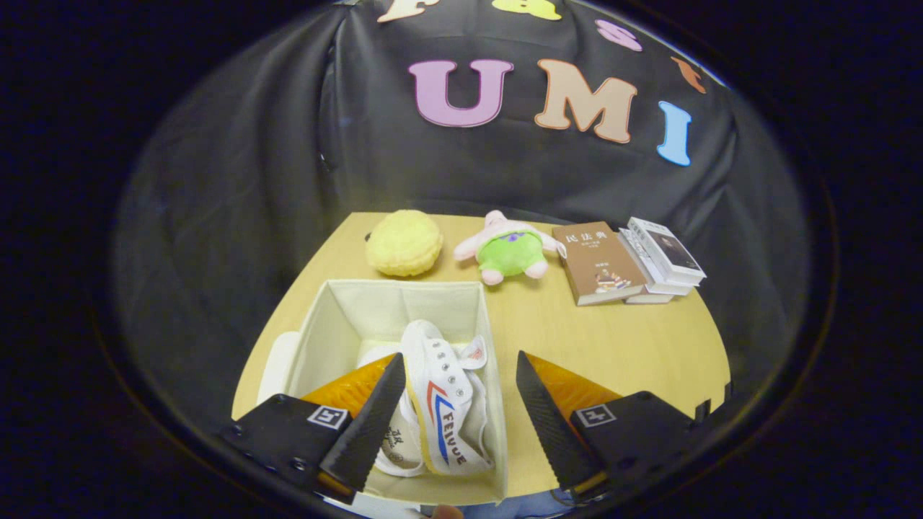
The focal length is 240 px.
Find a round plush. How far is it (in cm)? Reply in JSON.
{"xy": [404, 244], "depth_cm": 45.8}
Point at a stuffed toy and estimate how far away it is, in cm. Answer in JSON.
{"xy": [510, 249], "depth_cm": 45.5}
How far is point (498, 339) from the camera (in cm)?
40.0
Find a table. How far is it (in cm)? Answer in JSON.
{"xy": [613, 345], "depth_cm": 38.5}
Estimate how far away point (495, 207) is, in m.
0.890
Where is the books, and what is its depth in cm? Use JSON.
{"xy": [628, 261], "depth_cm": 47.5}
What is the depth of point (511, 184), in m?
0.806
